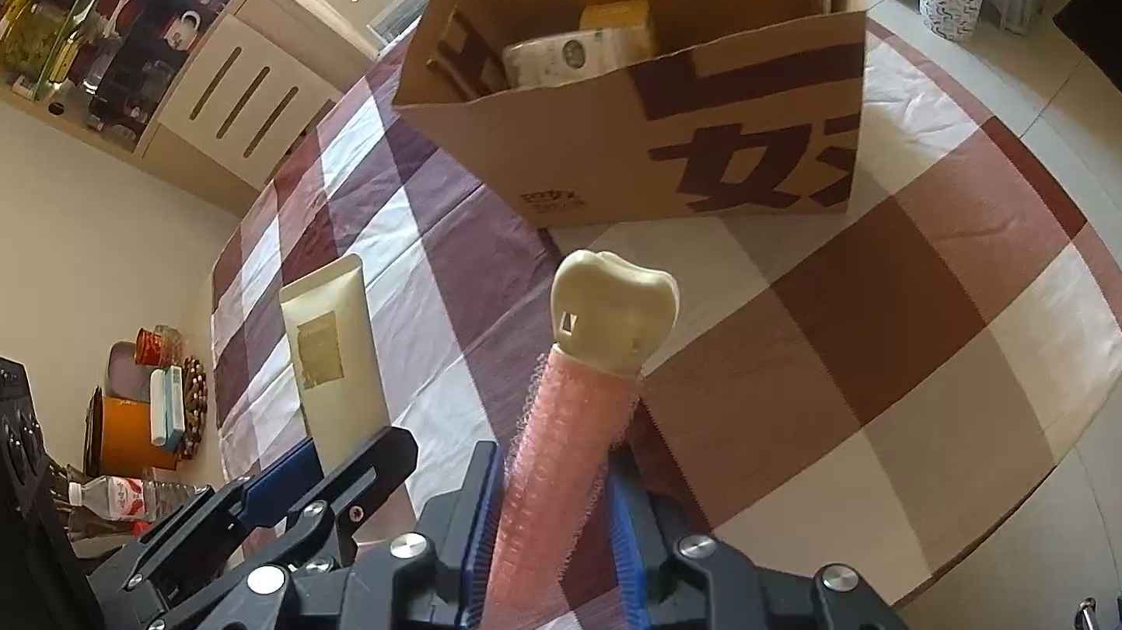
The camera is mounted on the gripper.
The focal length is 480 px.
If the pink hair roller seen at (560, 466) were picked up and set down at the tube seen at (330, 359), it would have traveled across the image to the left.
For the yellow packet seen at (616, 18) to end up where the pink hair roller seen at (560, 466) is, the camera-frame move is 0.04 m left, 0.24 m down and 0.15 m back.
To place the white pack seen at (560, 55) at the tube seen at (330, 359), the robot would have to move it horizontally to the left in the image.
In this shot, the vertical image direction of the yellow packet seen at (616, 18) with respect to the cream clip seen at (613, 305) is up.
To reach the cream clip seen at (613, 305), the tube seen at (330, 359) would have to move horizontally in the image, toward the right.
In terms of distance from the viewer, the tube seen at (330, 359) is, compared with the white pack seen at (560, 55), closer.
